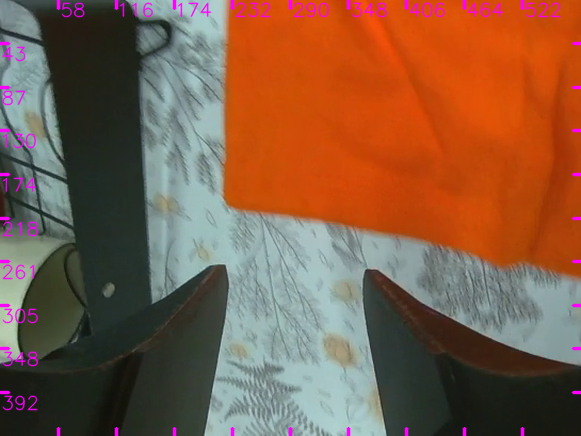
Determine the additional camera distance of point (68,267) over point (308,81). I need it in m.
roughly 0.112 m
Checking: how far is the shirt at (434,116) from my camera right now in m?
roughly 0.179 m
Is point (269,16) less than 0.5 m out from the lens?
yep
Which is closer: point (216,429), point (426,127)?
point (426,127)
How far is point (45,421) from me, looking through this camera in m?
roughly 0.050 m
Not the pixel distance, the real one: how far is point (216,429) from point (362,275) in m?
roughly 0.225 m
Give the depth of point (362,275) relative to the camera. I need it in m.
roughly 0.230 m
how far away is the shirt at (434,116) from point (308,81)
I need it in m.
roughly 0.059 m
